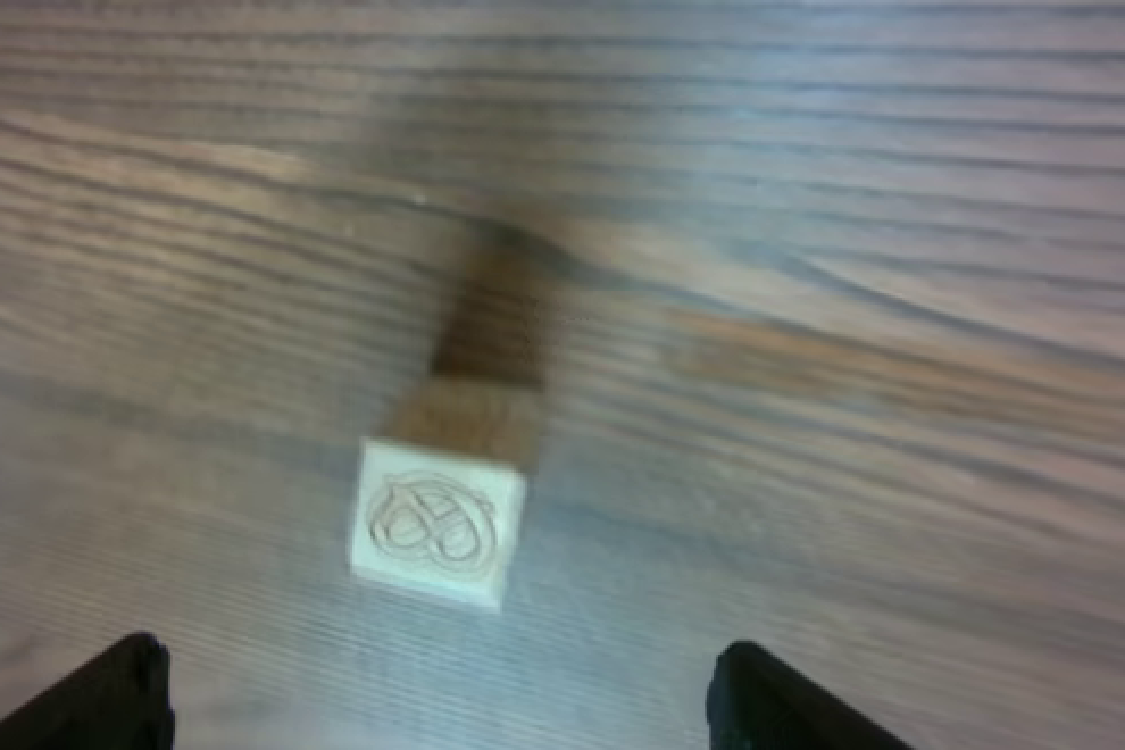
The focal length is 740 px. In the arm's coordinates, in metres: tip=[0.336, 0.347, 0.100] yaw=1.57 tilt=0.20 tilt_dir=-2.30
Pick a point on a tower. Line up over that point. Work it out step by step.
Tower: pixel (437, 523)
Where the gripper would land: (493, 537)
Offset right in the image ≈ -0.010 m
Offset up in the image ≈ 0.002 m
Image right, in the arm's axes = (cos(yaw), sin(yaw)) = (cos(1.57), sin(1.57)) = (0.001, 1.000)
Image up, in the arm's axes = (-sin(yaw), cos(yaw)) = (-1.000, 0.001)
Move = offset right · image right + offset up · image up = -0.010 · (0.001, 1.000) + 0.002 · (-1.000, 0.001) = (-0.002, -0.010) m
New position = tip + move = (0.336, 0.347) + (-0.002, -0.010) = (0.334, 0.337) m
Distance to move = √((-0.002)² + (-0.010)²) = 0.010 m
Lined up before the move (within 0.02 m)? 0.010 < 0.02, so yes
